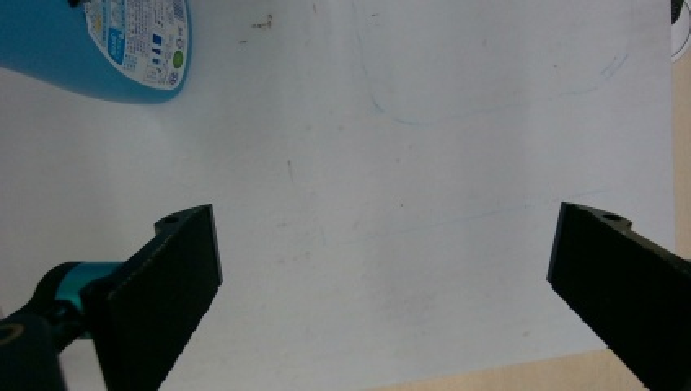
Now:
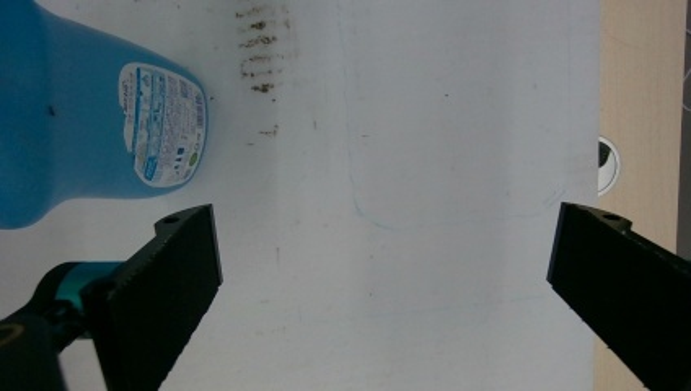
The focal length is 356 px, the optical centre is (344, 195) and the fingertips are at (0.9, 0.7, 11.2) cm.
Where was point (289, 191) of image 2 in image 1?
[294, 92]
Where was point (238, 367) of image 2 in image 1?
[263, 301]
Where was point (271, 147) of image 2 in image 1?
[267, 42]
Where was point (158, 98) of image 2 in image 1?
out of view
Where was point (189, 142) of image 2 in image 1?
[168, 33]
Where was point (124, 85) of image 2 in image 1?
out of view
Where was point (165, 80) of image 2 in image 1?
out of view
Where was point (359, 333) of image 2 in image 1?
[392, 251]
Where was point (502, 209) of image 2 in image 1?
[550, 86]
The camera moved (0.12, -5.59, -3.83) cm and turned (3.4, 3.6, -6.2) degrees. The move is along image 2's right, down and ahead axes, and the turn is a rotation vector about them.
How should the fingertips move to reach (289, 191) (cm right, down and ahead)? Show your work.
In image 1: (294, 92)
Lens distortion: small
Without the rotation = (294, 92) rotated by (-3.4, -3.6, 6.2) degrees = (282, 108)
Disparity in y = 108 − 191 = -83 px
Pixels from centre = 108 − 195 = -87 px
Depth = (focal length × move down − pixels from centre × move ahead) / disparity = (356 × (-5.59) − (-87) × (-3.83)) / (-83) = (-1990.04 − 333.21) / (-83) = -2323.25 / (-83) = 28.0 cm
Right of the camera = (x − centre x) × depth / focal length = (289 − 344) × 28.0 / 356 = -4.3 cm
Down from the camera = (y − centre y) × depth / focal length = (191 − 195) × 28.0 / 356 = -0.3 cm
From the fingertips = (right, down, depth) − fingertips = (-4.3, -0.3, 28.0) − (0.9, 0.7, 11.2) = (-5.2, -1.0, 16.8) cm
Between the fingers? no
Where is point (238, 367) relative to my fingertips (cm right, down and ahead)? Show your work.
In image 1: (263, 301)
Lens distortion: small
Without the rotation = (263, 301) rotated by (-3.4, -3.6, 6.2) degrees = (225, 315)
Disparity in y = 315 − 367 = -52 px
Pixels from centre = 315 − 195 = 120 px
Depth = (focal length × move down − pixels from centre × move ahead) / disparity = (356 × (-5.59) − 120 × (-3.83)) / (-52) = (-1990.04 − (-459.6)) / (-52) = -1530.44 / (-52) = 29.4 cm
Right of the camera ≈ -8.9 cm
Down from the camera ≈ 14.4 cm
From the fingertips = (right, down, depth) − fingertips = (-8.9, 14.4, 29.4) − (0.9, 0.7, 11.2) = (-9.8, 13.7, 18.2) cm
Between the fingers? no
